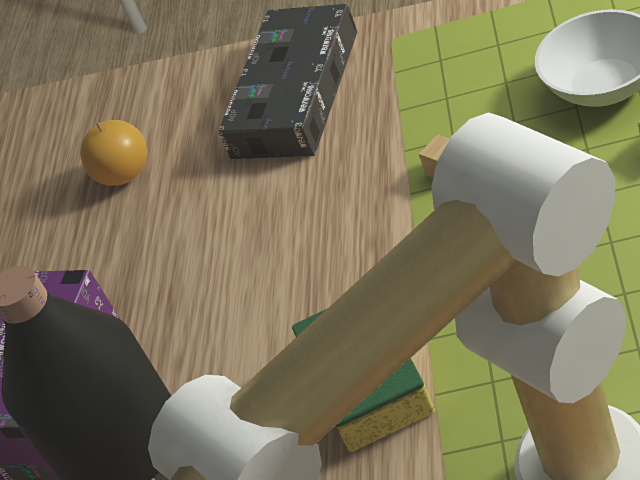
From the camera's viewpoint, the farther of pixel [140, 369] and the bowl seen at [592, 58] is the bowl seen at [592, 58].
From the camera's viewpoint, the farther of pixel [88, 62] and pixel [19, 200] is pixel [88, 62].
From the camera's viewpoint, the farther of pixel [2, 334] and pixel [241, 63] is pixel [241, 63].
